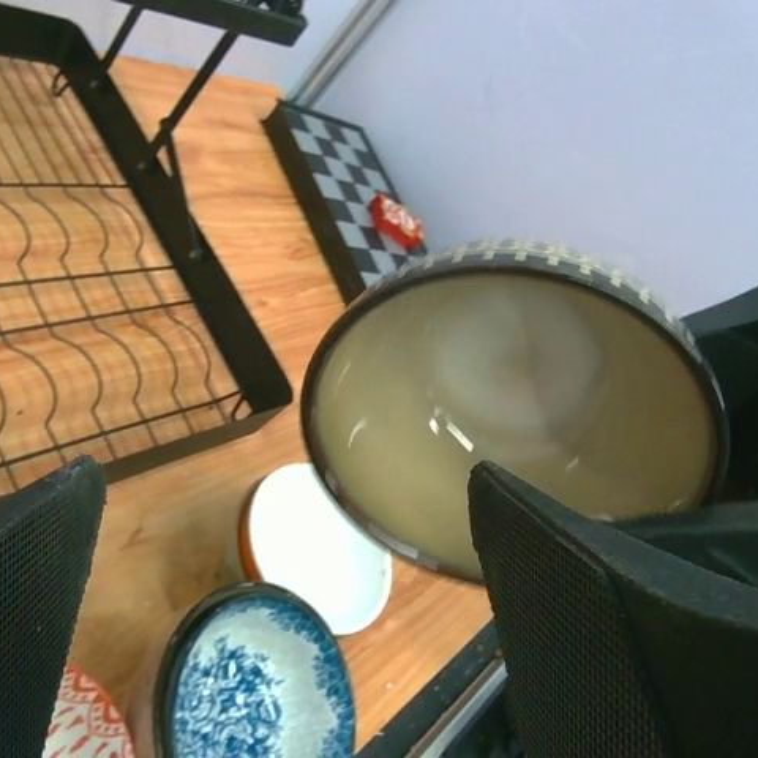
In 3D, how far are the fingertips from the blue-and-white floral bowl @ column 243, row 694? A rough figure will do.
Looks like 11 in.
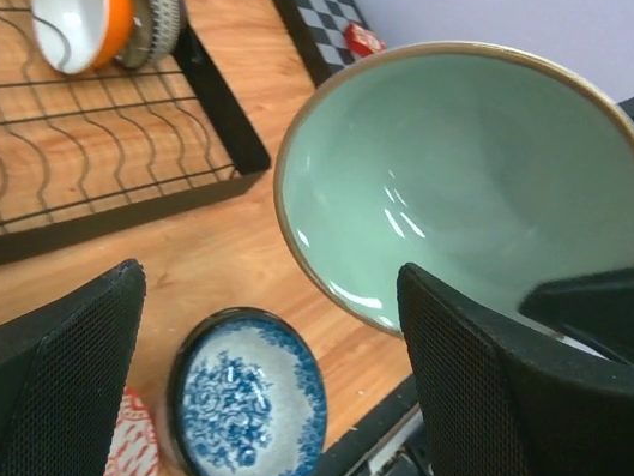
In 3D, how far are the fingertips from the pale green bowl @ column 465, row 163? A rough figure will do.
Looks like 3 in.
